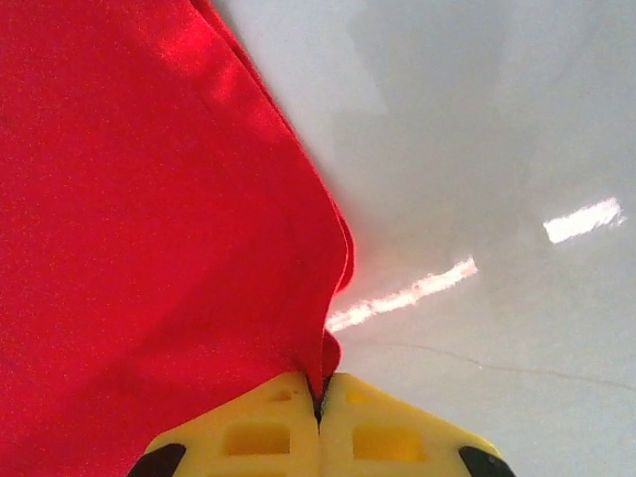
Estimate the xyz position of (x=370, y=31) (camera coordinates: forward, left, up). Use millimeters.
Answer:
(90, -11, 43)

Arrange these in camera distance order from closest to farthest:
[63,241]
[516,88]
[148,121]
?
1. [516,88]
2. [148,121]
3. [63,241]

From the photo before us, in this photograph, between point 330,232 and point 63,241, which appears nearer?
point 330,232

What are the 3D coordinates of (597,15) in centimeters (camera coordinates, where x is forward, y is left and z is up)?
(8.1, -5.2, 4.1)

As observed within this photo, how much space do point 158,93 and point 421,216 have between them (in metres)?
0.071

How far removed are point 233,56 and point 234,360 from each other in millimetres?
84

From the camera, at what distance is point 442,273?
11.0cm

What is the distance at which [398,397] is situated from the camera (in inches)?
5.12

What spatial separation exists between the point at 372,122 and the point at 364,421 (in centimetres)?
6.3

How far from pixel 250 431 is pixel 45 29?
10.5 cm

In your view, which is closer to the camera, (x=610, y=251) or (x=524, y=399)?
(x=610, y=251)

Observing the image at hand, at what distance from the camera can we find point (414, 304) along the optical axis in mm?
115

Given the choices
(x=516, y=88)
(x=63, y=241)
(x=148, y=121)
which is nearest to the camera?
(x=516, y=88)

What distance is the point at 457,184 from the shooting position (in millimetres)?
99

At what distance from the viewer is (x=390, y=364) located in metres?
0.125

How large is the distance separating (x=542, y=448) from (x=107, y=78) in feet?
0.519

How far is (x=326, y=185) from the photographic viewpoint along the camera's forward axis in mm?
106

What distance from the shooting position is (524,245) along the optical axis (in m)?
0.102

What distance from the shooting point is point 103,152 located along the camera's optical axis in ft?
0.380

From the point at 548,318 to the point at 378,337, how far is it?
0.044 meters

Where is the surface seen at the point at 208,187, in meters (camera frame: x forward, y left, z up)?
(0.114, 0.029, 0.013)

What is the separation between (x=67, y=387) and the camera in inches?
6.02

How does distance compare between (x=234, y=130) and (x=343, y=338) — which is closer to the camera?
(x=234, y=130)
